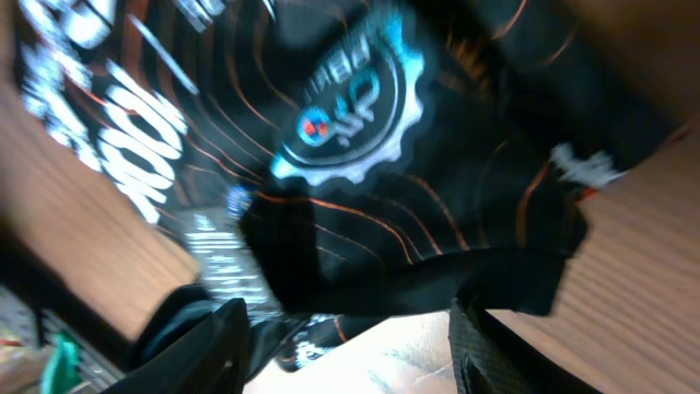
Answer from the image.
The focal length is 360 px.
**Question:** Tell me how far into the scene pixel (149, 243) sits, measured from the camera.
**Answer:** 0.235 m from the camera.

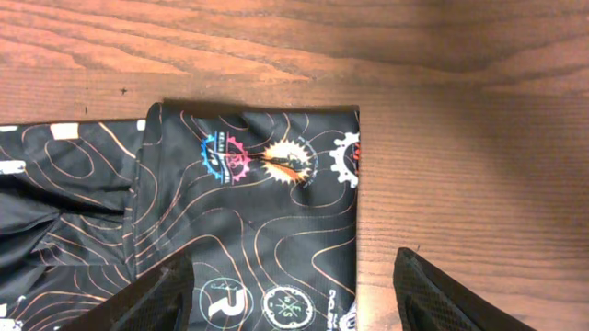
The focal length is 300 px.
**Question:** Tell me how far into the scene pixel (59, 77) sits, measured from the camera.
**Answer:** 0.265 m from the camera.

